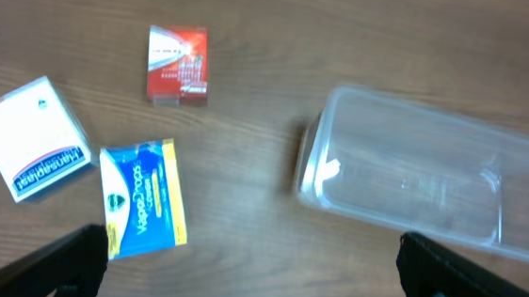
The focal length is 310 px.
The left/right displacement of the red box @ (x=178, y=58) relative to the tool tip is 3.5 inches left.
Measured from the fingertips, the white Hansaplast box @ (x=27, y=124) is 13.1 inches away.
In the pointing direction, the distance still to close between the jaws and the red box @ (x=178, y=58) is 12.1 inches.
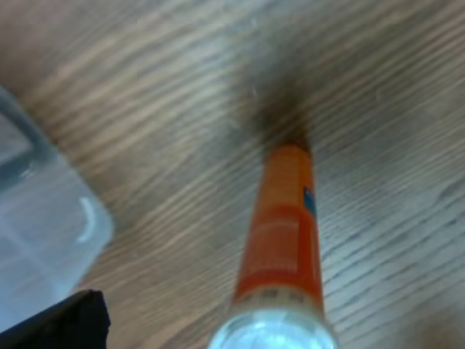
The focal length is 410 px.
The left/right displacement of the orange Redoxon tube @ (x=273, y=347) relative to the tool tip is 0.2 inches left.
